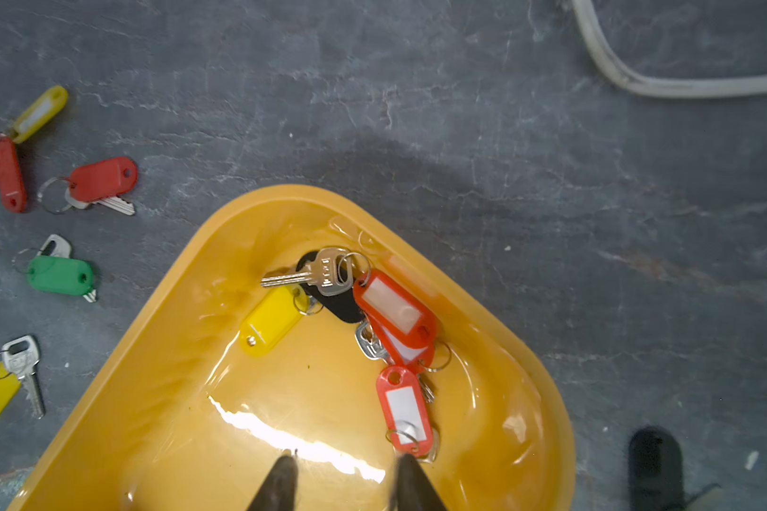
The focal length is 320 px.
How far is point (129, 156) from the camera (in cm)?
20.9
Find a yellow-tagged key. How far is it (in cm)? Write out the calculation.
Location: (47, 105)
Opposite edges: (12, 138), (65, 89)
Size in pixels = sqrt((65 - 12)**2 + (138 - 89)**2) = 72 px
Physical size ~ 4.8 cm
Depth = focal length * physical size / size in pixels = 320 * 4.8 / 72 = 21.3 cm
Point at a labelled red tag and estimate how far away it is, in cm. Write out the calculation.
Location: (101, 180)
Opposite edges: (69, 188), (137, 171)
Size in pixels = sqrt((137 - 69)**2 + (188 - 171)**2) = 70 px
Physical size ~ 4.9 cm
Depth = focal length * physical size / size in pixels = 320 * 4.9 / 70 = 22.4 cm
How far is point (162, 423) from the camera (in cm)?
18.9
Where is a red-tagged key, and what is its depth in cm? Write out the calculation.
Location: (397, 381)
Opposite edges: (384, 417), (425, 406)
Size in pixels = sqrt((425 - 384)**2 + (417 - 406)**2) = 42 px
Physical size ~ 2.2 cm
Depth = focal length * physical size / size in pixels = 320 * 2.2 / 42 = 16.8 cm
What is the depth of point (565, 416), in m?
0.106
